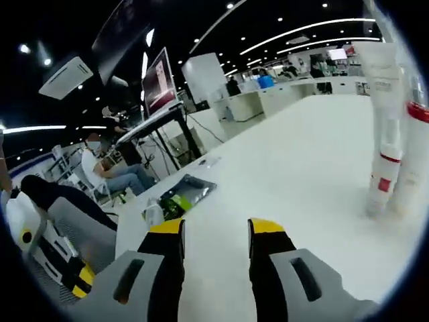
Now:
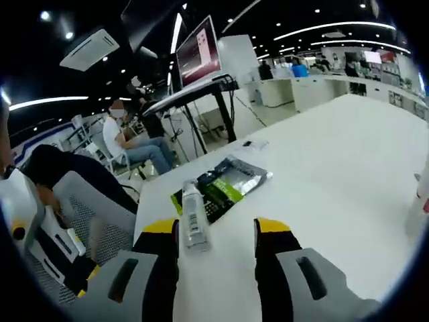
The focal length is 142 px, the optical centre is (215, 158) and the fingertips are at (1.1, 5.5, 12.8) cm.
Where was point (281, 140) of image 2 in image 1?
[232, 154]
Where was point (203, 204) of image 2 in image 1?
[163, 216]
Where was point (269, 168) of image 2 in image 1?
[218, 180]
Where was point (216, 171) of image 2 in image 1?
[174, 188]
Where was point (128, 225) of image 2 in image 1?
[110, 241]
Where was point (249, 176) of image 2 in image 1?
[199, 190]
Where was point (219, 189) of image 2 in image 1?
[175, 202]
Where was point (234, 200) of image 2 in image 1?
[185, 210]
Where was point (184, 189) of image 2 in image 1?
[148, 205]
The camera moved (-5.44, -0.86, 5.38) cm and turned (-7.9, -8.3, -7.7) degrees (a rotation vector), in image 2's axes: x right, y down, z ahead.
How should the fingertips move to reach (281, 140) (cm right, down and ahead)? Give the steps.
Same point in image 1: (232, 154)
Lens distortion: too large to triangulate
Depth ≈ 31.3 cm
Right of the camera ≈ 15.9 cm
Down from the camera ≈ -4.3 cm
From the fingertips = (right, down, depth) − fingertips = (15.9, -4.3, 31.3) − (1.1, 5.5, 12.8) = (14.8, -9.8, 18.5) cm
Between the fingers? no
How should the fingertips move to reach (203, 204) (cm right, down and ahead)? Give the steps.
Same point in image 1: (163, 216)
Lens distortion: too large to triangulate
Depth ≈ 19.3 cm
Right of the camera ≈ -1.7 cm
Down from the camera ≈ 6.6 cm
From the fingertips = (right, down, depth) − fingertips = (-1.7, 6.6, 19.3) − (1.1, 5.5, 12.8) = (-2.8, 1.1, 6.5) cm
Between the fingers? no
